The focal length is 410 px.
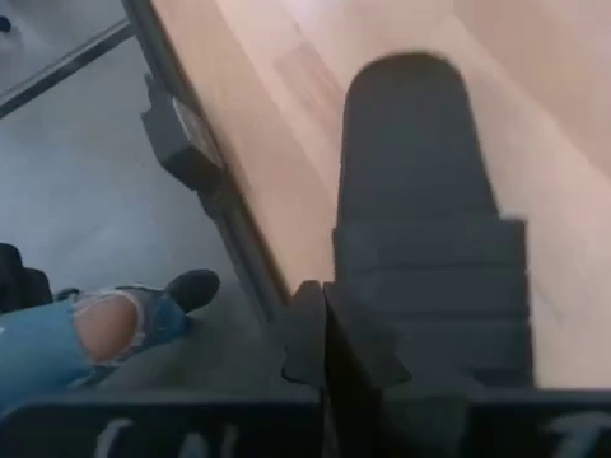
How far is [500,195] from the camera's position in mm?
250

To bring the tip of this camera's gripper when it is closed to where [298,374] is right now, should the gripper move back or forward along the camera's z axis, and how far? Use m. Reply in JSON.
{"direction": "back", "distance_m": 0.051}

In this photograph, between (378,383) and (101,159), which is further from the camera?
(101,159)

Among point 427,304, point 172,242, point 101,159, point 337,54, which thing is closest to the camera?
point 427,304

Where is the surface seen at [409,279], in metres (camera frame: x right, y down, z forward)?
(0.047, 0.023, 0.193)

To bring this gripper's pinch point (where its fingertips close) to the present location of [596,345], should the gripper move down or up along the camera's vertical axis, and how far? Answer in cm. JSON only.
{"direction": "down", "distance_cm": 4.2}

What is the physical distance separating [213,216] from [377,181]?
0.12m

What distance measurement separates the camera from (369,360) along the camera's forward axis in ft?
0.24

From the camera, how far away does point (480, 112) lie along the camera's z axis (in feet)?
0.88

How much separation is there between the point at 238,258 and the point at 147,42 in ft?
0.71

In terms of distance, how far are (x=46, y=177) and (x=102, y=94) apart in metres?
0.33

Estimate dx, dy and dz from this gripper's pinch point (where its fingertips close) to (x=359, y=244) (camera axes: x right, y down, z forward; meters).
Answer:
(0.020, -0.010, 0.093)

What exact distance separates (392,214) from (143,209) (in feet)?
3.60

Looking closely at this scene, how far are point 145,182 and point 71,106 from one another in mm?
449

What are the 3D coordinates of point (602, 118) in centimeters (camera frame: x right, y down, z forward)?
(17.5, -6.5, 24.9)

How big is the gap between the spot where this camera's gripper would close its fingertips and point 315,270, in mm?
155

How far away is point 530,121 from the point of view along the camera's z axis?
258 mm

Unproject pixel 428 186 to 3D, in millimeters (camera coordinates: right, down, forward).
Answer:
(68, -24, 234)

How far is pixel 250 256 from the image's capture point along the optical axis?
27.3 centimetres

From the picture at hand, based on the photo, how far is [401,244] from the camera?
0.20 meters

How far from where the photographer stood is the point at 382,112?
0.829 feet

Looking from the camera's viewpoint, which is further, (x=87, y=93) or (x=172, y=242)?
(x=87, y=93)

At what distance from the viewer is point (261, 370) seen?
60 mm

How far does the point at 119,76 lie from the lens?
1.36m

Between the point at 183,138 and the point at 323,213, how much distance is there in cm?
9.9

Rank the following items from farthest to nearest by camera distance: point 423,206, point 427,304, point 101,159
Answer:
point 101,159
point 423,206
point 427,304

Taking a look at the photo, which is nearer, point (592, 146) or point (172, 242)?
point (592, 146)
